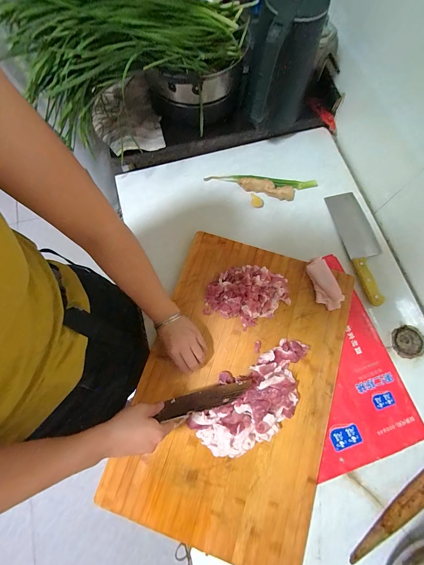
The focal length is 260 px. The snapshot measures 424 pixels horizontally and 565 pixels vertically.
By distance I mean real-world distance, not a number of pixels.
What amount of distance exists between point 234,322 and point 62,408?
13.23 inches

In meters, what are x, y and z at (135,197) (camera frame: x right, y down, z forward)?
(-0.203, -0.227, 0.695)

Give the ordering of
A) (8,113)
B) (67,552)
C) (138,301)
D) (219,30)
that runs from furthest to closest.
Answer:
1. (67,552)
2. (219,30)
3. (138,301)
4. (8,113)

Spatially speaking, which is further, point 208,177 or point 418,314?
point 208,177

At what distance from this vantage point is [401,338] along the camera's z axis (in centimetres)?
56.3

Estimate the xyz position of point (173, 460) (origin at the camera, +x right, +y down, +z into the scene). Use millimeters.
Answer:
(-71, 330, 484)

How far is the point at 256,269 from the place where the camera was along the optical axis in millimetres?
555

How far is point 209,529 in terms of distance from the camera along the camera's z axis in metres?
0.450

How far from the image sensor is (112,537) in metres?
1.038

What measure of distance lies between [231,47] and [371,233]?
534mm

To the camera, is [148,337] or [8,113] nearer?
[8,113]

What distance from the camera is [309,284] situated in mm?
561

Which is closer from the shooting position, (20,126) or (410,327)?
(20,126)

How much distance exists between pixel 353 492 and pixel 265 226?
0.575 metres

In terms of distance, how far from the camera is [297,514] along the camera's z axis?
457mm

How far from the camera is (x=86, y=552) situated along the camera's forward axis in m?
1.011

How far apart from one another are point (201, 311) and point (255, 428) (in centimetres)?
24.4

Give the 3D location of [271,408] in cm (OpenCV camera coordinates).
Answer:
(11.0, 23.2, 48.1)

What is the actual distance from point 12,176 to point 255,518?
60.8 centimetres

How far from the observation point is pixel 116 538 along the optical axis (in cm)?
103.8

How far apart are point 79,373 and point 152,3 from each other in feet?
2.241

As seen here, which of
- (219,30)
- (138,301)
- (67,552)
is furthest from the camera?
(67,552)

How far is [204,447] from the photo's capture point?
488 mm
